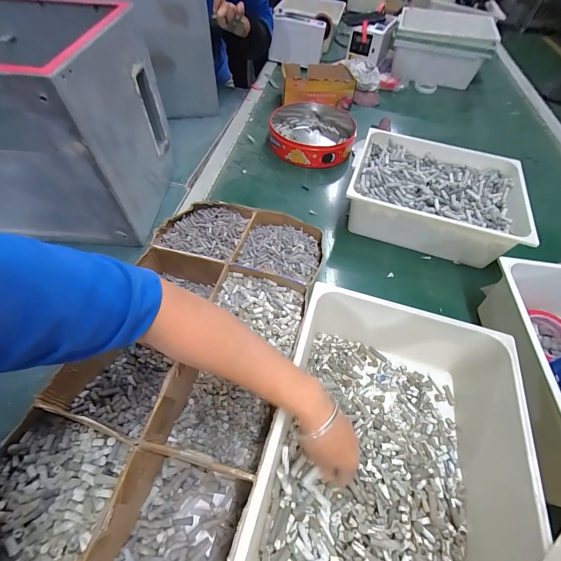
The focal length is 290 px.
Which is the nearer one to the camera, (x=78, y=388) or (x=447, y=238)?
(x=78, y=388)

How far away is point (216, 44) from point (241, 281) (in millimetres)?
1160

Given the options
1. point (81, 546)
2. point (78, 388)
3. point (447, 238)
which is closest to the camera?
point (81, 546)

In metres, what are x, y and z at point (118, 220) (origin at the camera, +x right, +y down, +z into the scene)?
(-0.299, -0.111, 0.530)

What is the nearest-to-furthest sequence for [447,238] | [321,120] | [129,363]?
[129,363] → [447,238] → [321,120]

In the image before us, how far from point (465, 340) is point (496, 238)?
0.240 m

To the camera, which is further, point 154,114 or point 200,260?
point 154,114

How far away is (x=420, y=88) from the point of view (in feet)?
3.265

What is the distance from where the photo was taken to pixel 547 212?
0.807 metres

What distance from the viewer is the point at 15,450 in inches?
11.78

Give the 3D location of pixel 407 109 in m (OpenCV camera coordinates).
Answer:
(0.443, -0.596, 1.001)

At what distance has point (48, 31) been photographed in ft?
1.760

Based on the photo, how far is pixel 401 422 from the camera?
0.426 metres

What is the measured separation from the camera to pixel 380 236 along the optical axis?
0.632 meters

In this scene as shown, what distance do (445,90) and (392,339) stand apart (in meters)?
1.015

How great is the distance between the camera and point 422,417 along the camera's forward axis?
16.90 inches

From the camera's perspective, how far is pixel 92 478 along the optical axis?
29.3 cm

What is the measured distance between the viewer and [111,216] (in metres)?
0.524

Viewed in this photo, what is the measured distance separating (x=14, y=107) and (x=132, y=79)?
20.1 cm

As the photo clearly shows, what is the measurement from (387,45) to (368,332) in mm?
1038

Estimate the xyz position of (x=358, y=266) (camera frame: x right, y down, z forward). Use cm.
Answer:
(17.1, -3.0, 62.5)

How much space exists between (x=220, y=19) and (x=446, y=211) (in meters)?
0.755

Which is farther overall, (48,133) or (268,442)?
(48,133)
